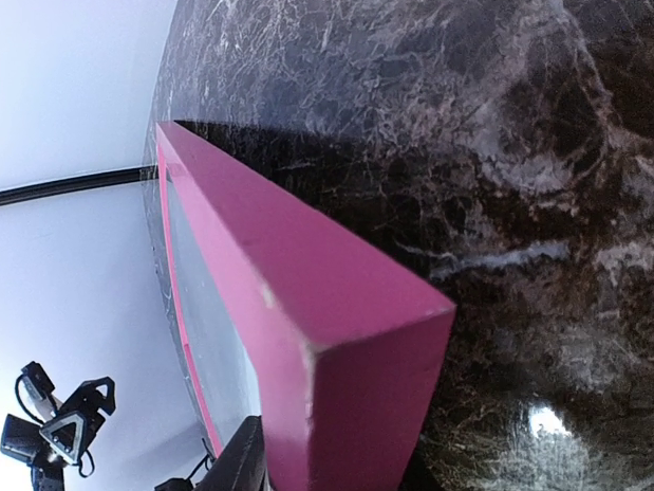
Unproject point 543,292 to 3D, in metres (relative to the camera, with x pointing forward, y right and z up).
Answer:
(0.079, 0.054, -0.012)

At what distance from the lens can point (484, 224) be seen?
0.300 ft

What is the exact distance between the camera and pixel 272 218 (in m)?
0.079

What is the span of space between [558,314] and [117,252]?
939mm

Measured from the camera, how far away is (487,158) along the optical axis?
0.087 metres

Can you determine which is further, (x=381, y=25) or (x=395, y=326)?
(x=381, y=25)

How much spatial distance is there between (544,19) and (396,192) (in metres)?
0.071

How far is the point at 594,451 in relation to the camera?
0.067 meters

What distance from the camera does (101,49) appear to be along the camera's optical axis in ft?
1.275

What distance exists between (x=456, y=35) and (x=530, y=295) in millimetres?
72

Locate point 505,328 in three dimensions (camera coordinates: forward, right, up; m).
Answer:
(0.090, 0.049, -0.023)

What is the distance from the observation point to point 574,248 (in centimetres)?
7.1

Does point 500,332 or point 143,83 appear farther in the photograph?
point 143,83

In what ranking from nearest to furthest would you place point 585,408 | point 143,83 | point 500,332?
point 585,408
point 500,332
point 143,83

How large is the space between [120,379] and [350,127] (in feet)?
2.912

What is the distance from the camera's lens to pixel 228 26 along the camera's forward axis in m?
0.211

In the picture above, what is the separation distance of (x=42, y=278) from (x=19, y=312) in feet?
0.351

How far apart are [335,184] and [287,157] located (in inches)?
1.63

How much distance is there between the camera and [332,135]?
141 millimetres

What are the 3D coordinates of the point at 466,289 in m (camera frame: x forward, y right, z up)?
(0.100, 0.041, -0.013)

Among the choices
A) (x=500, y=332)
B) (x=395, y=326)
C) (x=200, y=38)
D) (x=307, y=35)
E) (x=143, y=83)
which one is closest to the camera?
(x=395, y=326)

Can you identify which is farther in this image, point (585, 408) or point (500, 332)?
point (500, 332)

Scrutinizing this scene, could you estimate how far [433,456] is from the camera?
0.120 metres
